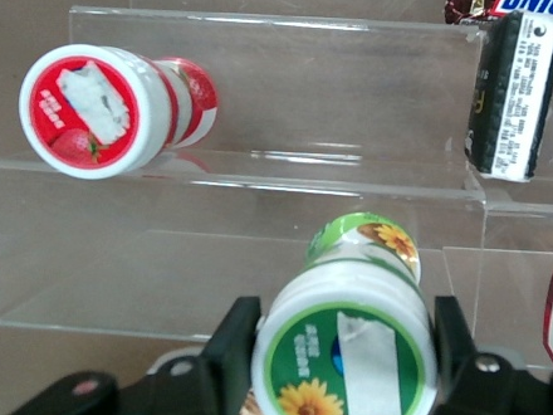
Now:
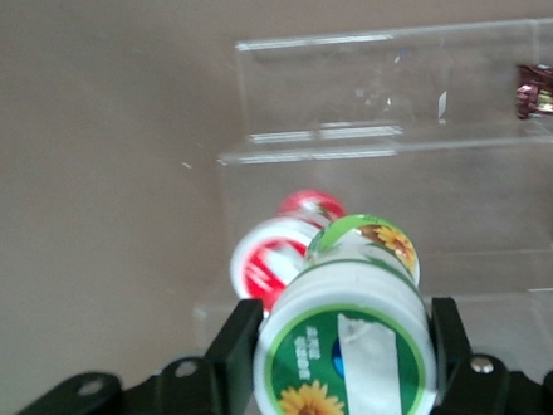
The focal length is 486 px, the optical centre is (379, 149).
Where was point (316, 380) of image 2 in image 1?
moved
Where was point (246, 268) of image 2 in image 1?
[36, 94]
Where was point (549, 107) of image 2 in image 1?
[482, 11]
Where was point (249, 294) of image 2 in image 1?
[35, 130]
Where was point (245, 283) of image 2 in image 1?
[32, 115]
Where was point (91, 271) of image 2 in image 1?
out of view
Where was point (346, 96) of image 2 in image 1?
out of view
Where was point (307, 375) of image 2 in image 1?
moved
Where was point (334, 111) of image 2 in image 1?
out of view
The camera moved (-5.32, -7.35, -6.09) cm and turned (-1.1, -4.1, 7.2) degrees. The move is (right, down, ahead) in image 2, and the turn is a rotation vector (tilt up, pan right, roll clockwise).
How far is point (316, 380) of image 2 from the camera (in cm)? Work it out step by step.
Same point in image 1: it moved, so can't triangulate
Estimated depth ≈ 13.8 cm
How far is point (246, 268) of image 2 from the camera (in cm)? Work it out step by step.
Same point in image 1: (36, 94)
Lens distortion: small
With the camera's turn undone = (36, 94) rotated by (1.1, 4.1, -7.2) degrees = (81, 127)
Disparity in x = 81 - 246 = -165 px
Pixels from centre = 81 - 379 = -298 px
Depth = (focal length × move right - pixels from centre × move ahead) / disparity = (486 × (-5.32) - (-298) × (-6.09)) / (-165) = (-2585.52 - 1814.82) / (-165) = -4400.34 / (-165) = 26.7 cm
